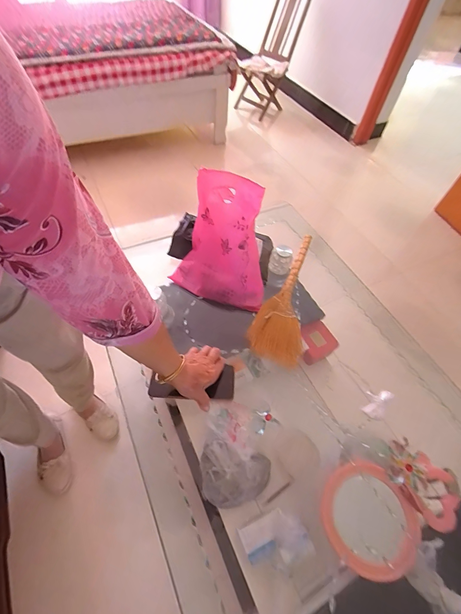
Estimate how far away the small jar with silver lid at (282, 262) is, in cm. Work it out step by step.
Edge pixels: (281, 245), (280, 275)
True size ≈ 8.7 cm
Size in pixels = √((281 - 280)² + (275 - 245)²) = 30 px
Focal length ≈ 290 px
Depth = focal length × true size / size in pixels = 290 × 8.7 / 30 = 84.1 cm
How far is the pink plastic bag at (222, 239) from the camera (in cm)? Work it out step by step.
Edge pixels: (216, 170), (216, 302)
True size ≈ 31.5 cm
Size in pixels = 302 - 170 = 132 px
Depth = focal length × true size / size in pixels = 290 × 31.5 / 132 = 69.2 cm
